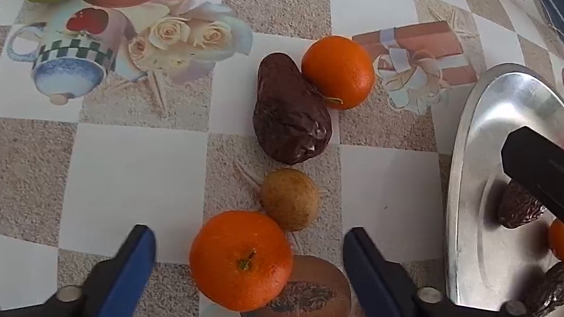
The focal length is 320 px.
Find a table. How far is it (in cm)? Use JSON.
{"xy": [147, 163], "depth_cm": 14.6}
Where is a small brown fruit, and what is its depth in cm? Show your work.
Location: (289, 198)
Edges: (267, 175), (312, 220)
Size in the image = √((312 - 267)² + (220 - 175)²) = 64 px
True size ≈ 2.7 cm
Distance = focal length · true size / size in the image = 320 · 2.7 / 64 = 13.5 cm
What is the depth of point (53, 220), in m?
0.129
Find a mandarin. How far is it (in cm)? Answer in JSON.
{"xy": [241, 259], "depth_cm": 10.8}
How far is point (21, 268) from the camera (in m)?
0.119
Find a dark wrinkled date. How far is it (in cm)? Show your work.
Location: (290, 116)
Edges: (252, 124), (319, 93)
Size in the image = √((319 - 252)² + (124 - 93)²) = 74 px
True size ≈ 3.2 cm
Distance = focal length · true size / size in the image = 320 · 3.2 / 74 = 13.8 cm
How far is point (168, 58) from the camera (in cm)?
16.3
